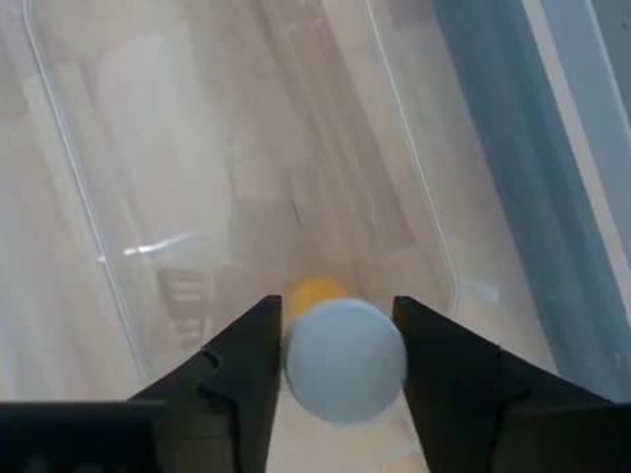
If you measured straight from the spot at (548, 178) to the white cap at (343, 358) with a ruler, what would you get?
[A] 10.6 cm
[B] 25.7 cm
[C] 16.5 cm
[A] 10.6 cm
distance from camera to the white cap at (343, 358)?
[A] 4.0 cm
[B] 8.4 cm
[B] 8.4 cm
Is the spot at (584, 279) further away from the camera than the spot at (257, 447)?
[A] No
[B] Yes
[B] Yes
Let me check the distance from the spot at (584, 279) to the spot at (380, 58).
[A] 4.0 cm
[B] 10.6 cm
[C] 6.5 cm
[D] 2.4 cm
[B] 10.6 cm
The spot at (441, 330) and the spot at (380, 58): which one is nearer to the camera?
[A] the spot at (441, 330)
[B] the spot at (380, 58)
[A] the spot at (441, 330)
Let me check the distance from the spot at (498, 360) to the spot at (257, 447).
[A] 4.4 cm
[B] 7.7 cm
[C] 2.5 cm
[A] 4.4 cm
